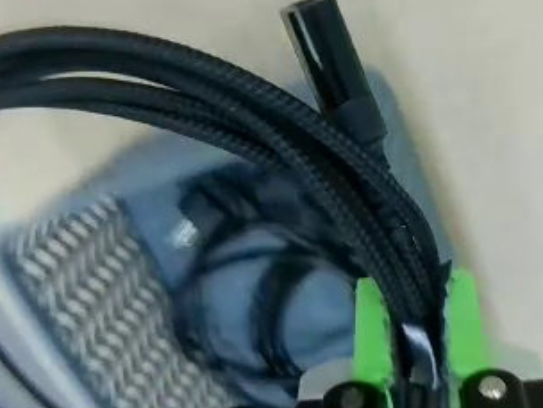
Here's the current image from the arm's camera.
(1) Camera distance of the surface at (61,315) in millimetres?
Solution: about 369 mm
(2) Depth estimate for the surface at (524,310), please. Give it in millimetres.
Solution: about 409 mm
(3) distance from the surface at (61,315) to the surface at (211,233) in millimetres?
Solution: about 112 mm
(4) Estimate, in the real 3D scene, the distance from the surface at (445,287) to the surface at (242,228). Give it in millimetres.
Solution: about 282 mm
(5) Let me know the depth of the surface at (175,382). Give it in millimetres.
Solution: about 449 mm
(6) Give an estimate of the distance between the surface at (134,310) and the surface at (524,310). Give it in millimetres.
Solution: about 263 mm
(7) What's the z-distance of the surface at (134,310) from the camera in millimetres?
Solution: about 431 mm
(8) What's the distance to the surface at (445,287) from the camera position in millimetres?
Solution: about 143 mm
